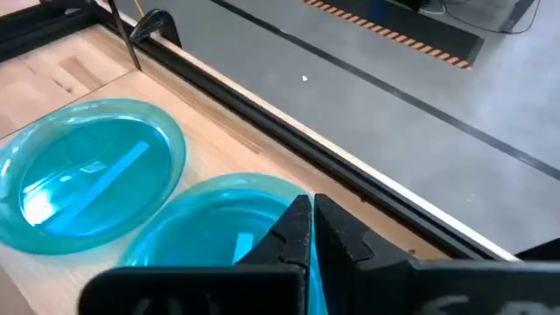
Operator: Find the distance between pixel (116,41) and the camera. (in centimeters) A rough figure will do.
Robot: 43 cm
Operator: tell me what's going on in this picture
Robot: a black gripper is over a light tabletop with two shiny teal dishes on it, and there's a grey floor beyond with a black strip edged in orange and black stripes.
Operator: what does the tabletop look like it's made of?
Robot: it looks like light-coloured wood.
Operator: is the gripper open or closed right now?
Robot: it looks closed
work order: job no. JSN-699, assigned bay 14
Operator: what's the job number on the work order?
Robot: JSN-699
